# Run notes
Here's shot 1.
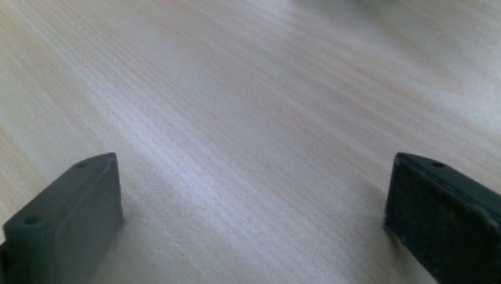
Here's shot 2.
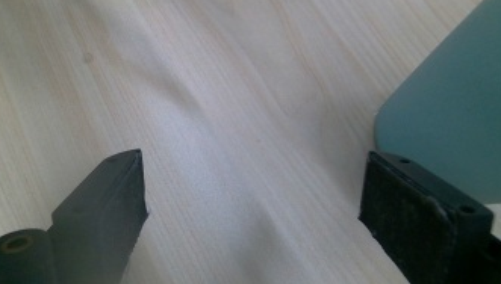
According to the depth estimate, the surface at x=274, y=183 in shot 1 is 4.3 in from the camera.
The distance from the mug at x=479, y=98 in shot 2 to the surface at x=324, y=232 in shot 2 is 3.3 in.
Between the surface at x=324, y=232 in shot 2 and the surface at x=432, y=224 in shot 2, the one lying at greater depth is the surface at x=324, y=232 in shot 2.
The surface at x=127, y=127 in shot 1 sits 4.6 in from the camera.
